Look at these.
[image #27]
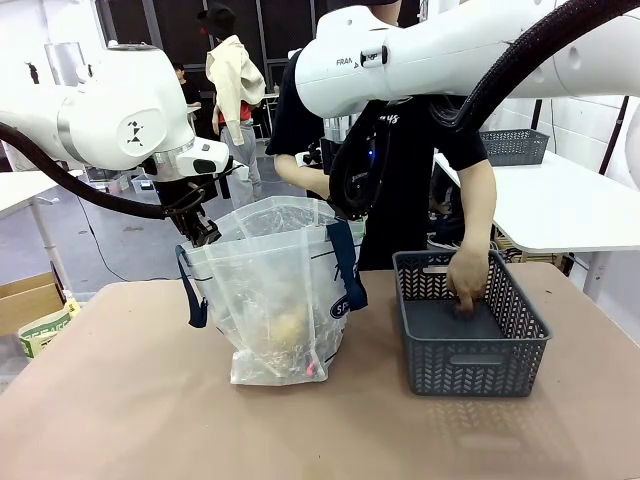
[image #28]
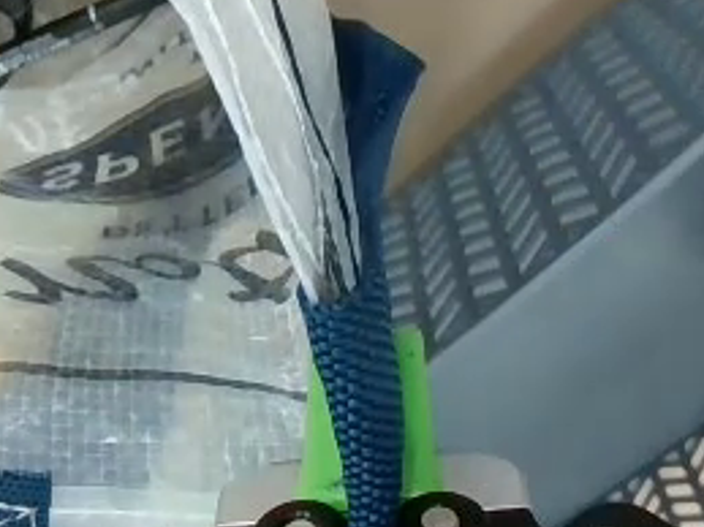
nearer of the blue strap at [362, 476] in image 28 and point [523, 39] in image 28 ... The blue strap at [362, 476] in image 28.
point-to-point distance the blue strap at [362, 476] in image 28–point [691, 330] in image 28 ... 0.37 m.
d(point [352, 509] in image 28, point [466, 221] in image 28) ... 0.23 m.
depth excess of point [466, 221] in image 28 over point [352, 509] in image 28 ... 0.22 m.
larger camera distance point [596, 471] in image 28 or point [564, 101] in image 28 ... Point [596, 471] in image 28.
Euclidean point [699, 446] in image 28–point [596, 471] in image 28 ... 0.05 m.
